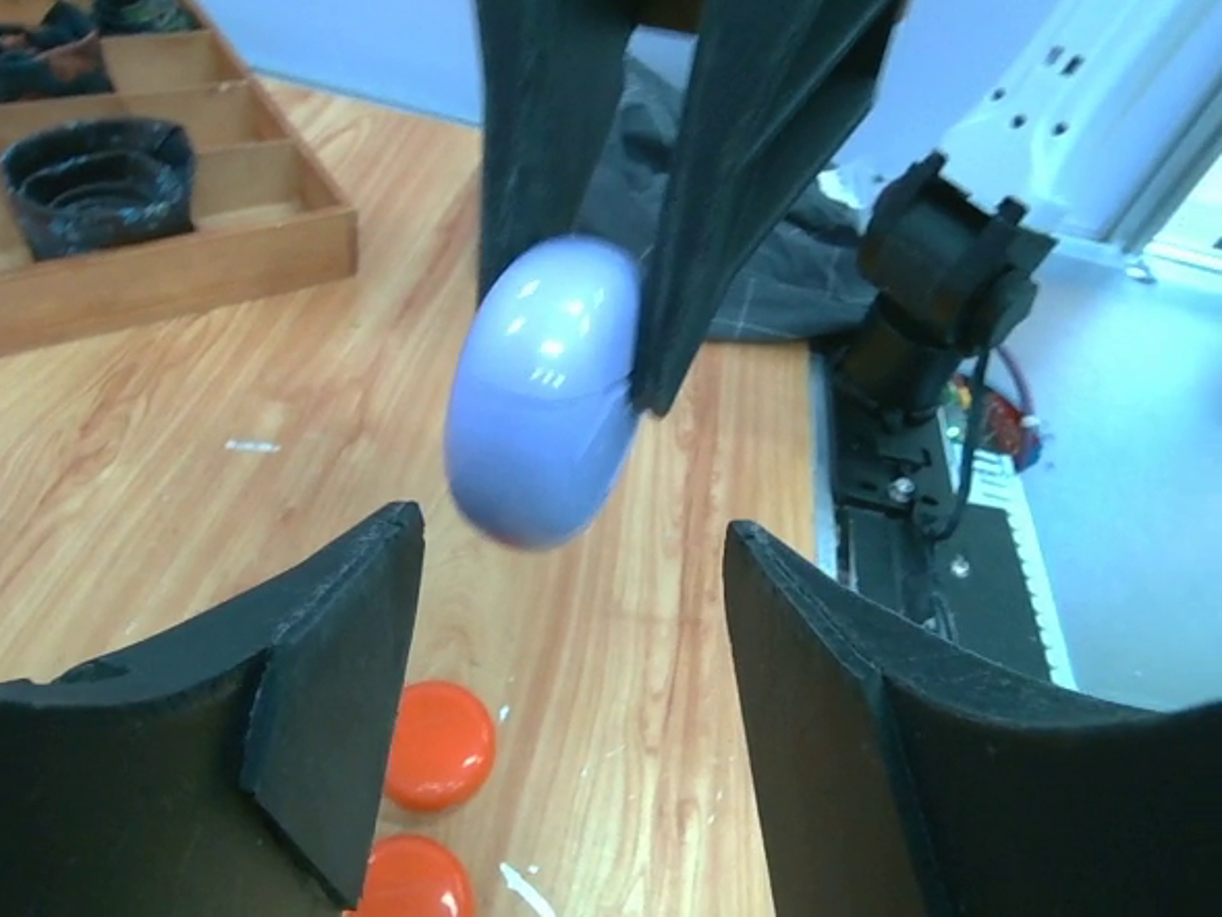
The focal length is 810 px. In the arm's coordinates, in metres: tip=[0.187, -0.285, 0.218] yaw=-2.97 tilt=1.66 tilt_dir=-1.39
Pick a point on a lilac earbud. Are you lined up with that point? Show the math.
Lilac earbud: pixel (542, 418)
Going straight down, the gripper lands at: (566, 527)
Offset right in the image: about -0.008 m
Offset up in the image: about -0.017 m, ignoring height (the point only appears above the landing spot because of the viewpoint)
Image right, in the arm's axes = (cos(yaw), sin(yaw)) = (cos(-2.97), sin(-2.97)) = (-0.985, -0.171)
Image up, in the arm's axes = (-sin(yaw), cos(yaw)) = (0.171, -0.985)
Move = offset right * image right + offset up * image up = -0.008 * (-0.985, -0.171) + (-0.017) * (0.171, -0.985) = (0.005, 0.018) m
New position = tip + move = (0.187, -0.285) + (0.005, 0.018) = (0.192, -0.267) m
Length of the move = sqrt(0.005^2 + 0.018^2) = 0.019 m
Lined up (within 0.02 m)? 0.019 < 0.02, so yes
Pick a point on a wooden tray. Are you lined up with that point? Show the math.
Wooden tray: pixel (3, 293)
Going straight down, the gripper lands at: (566, 527)
Offset right in the image: about -0.269 m
Offset up in the image: about 0.230 m
Image right, in the arm's axes = (cos(yaw), sin(yaw)) = (cos(-2.97), sin(-2.97)) = (-0.985, -0.171)
Image up, in the arm's axes = (-sin(yaw), cos(yaw)) = (0.171, -0.985)
Move = offset right * image right + offset up * image up = -0.269 * (-0.985, -0.171) + 0.230 * (0.171, -0.985) = (0.304, -0.181) m
New position = tip + move = (0.187, -0.285) + (0.304, -0.181) = (0.491, -0.466) m
Length of the move = sqrt(0.304^2 + (-0.181)^2) = 0.354 m
Lined up (within 0.02 m)? 0.354 >= 0.02, so no
